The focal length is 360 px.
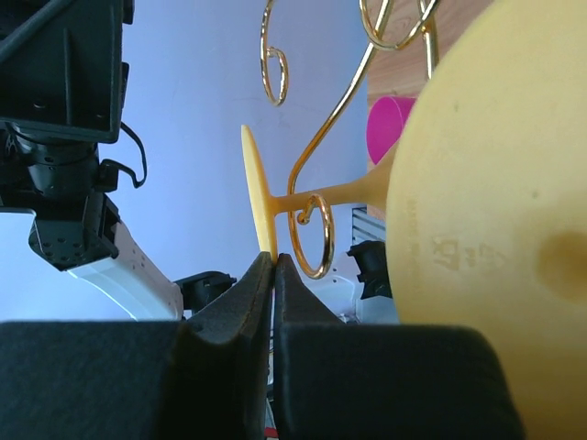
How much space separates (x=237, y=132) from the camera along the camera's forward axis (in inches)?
30.73

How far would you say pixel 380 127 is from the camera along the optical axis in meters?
0.45

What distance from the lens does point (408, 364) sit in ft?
0.10

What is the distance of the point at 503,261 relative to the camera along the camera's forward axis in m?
0.05

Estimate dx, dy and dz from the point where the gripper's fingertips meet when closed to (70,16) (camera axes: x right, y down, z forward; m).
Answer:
(-0.101, -0.117, 0.023)

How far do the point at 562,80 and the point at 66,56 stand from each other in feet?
0.71

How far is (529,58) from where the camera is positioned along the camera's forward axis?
46 millimetres

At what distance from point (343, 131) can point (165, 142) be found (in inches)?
15.93

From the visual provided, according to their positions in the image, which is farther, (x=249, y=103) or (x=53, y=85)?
(x=249, y=103)

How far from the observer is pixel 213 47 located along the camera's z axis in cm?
73.4

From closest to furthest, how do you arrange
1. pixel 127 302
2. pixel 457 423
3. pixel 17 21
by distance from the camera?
pixel 457 423 < pixel 17 21 < pixel 127 302

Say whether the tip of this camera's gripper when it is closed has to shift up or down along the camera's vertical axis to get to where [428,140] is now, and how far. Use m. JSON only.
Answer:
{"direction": "up", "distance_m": 0.033}

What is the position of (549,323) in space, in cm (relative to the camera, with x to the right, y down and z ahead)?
(3.5, 1.4, 4.8)

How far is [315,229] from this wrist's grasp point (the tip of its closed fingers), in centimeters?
73.4

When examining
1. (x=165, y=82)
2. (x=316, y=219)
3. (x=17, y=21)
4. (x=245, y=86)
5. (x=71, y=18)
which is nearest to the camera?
(x=71, y=18)

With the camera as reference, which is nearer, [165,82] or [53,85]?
[53,85]

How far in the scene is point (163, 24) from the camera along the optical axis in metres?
0.70

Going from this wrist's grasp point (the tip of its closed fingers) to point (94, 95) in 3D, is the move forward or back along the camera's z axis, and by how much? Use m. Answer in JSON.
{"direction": "forward", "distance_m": 0.050}

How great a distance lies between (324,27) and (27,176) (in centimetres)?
69.7

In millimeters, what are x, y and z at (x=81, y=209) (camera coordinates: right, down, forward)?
(-187, -7, 316)

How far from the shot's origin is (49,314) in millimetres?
743

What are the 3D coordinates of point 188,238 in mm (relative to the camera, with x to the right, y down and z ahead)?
(-228, 47, 794)

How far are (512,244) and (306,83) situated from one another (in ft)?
2.66

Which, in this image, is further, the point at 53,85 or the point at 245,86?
the point at 245,86

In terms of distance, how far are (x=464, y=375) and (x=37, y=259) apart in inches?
34.19

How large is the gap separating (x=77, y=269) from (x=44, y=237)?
5.1 centimetres

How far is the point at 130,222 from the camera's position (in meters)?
0.75
